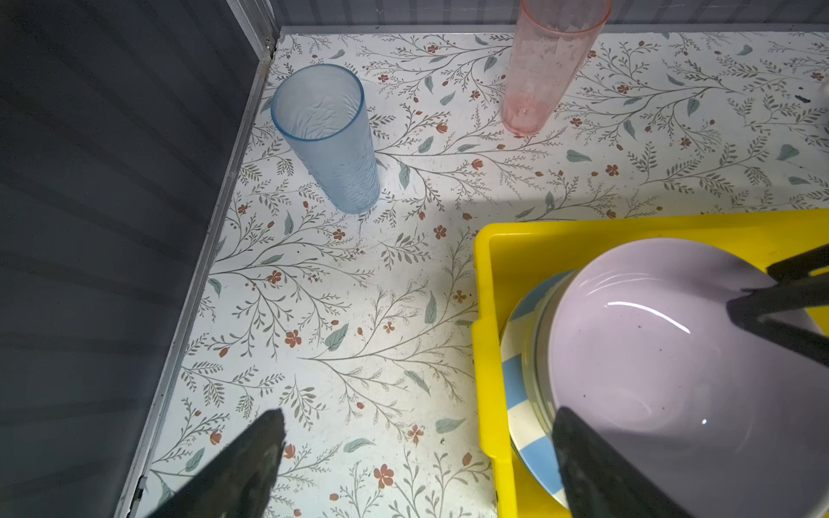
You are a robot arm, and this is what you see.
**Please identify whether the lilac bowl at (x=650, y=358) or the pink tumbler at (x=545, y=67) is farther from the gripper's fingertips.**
pink tumbler

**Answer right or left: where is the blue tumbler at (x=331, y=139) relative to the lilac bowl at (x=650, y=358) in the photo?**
left

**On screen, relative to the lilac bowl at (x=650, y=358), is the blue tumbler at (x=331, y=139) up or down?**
up

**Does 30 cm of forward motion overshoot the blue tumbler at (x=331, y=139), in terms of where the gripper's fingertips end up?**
Yep

